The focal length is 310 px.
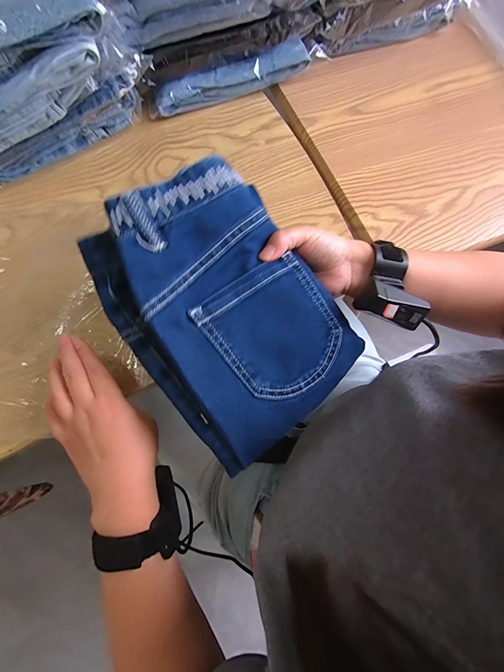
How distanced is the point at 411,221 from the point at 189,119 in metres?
0.36

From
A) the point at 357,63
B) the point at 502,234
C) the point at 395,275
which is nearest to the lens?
the point at 395,275

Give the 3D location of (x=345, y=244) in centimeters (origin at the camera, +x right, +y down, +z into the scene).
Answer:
(9.5, -9.2, 31.2)

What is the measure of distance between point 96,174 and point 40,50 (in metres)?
0.13

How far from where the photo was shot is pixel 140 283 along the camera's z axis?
0.831 ft

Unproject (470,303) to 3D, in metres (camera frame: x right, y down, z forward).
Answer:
(0.230, -0.034, 0.324)

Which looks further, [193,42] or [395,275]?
[193,42]

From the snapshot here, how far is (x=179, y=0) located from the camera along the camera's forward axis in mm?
368

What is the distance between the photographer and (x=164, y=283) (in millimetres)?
261

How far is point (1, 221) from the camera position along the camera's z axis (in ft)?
1.34

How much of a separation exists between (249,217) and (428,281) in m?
0.19

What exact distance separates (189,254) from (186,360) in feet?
0.30

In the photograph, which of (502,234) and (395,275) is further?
(502,234)

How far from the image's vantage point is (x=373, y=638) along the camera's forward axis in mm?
149

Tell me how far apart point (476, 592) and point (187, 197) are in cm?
30.3

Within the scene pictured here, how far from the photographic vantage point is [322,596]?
17.8 centimetres

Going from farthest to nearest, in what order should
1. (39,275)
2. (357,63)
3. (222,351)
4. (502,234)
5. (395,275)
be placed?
(357,63) > (502,234) > (39,275) > (395,275) > (222,351)

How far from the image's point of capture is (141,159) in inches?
17.60

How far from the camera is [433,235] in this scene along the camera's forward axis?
403 mm

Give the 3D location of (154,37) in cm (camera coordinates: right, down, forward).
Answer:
(-12.6, -38.5, 39.6)

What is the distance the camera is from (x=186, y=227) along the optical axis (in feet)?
0.87

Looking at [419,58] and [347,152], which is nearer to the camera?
[347,152]

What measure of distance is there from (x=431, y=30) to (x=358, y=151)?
0.30m
